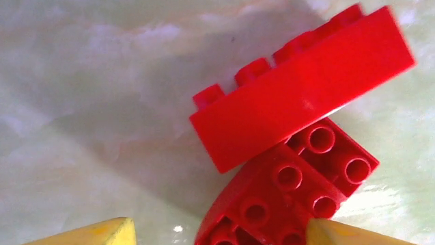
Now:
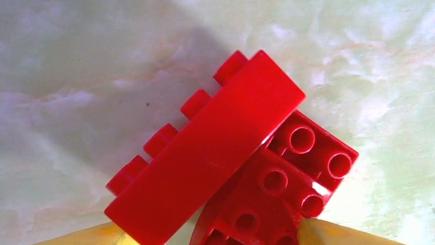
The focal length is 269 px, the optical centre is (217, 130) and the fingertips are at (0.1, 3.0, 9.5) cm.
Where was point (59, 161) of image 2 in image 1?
[144, 94]
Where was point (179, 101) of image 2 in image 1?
[265, 37]
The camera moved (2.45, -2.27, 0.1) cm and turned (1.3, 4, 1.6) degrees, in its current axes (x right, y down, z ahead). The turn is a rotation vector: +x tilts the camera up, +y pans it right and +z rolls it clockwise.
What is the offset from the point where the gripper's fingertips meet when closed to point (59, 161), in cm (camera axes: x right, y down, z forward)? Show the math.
In image 1: (144, 94)
Lens distortion: small
Corrected for the turn = (144, 94) rotated by (-1.3, -4, -1.6) degrees = (123, 102)
Shift in x = 123 - 59 = 64 px
Pixels from centre = 123 - 217 = -94 px
Depth = (focal length × move right - pixels from centre × move ahead) / shift = (269 × 2.45 - (-94) × 0.1) / 64 = (659.05 - (-9.4)) / 64 = 668.45 / 64 = 10.4 cm
Right of the camera = (x - centre x) × depth / focal length = (59 - 217) × 10.4 / 269 = -6.1 cm
Down from the camera = (y - centre y) × depth / focal length = (161 - 130) × 10.4 / 269 = 1.2 cm
Offset = (right, down, depth) - fingertips = (-6.1, 1.2, 10.4) - (0.1, 3.0, 9.5) = (-6.2, -1.8, 0.9) cm
Between the fingers? no
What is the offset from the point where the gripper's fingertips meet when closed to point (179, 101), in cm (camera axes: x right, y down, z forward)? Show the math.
In image 1: (265, 37)
Lens distortion: small
Corrected for the turn = (265, 37) rotated by (-1.3, -4, -1.6) degrees = (243, 44)
Shift in x = 243 - 179 = 64 px
Pixels from centre = 243 - 217 = 26 px
Depth = (focal length × move right - pixels from centre × move ahead) / shift = (269 × 2.45 - 26 × 0.1) / 64 = (659.05 - 2.6) / 64 = 656.45 / 64 = 10.3 cm
Right of the camera = (x - centre x) × depth / focal length = (179 - 217) × 10.3 / 269 = -1.5 cm
Down from the camera = (y - centre y) × depth / focal length = (101 - 130) × 10.3 / 269 = -1.1 cm
Offset = (right, down, depth) - fingertips = (-1.5, -1.1, 10.3) - (0.1, 3.0, 9.5) = (-1.6, -4.1, 0.8) cm
Between the fingers? no
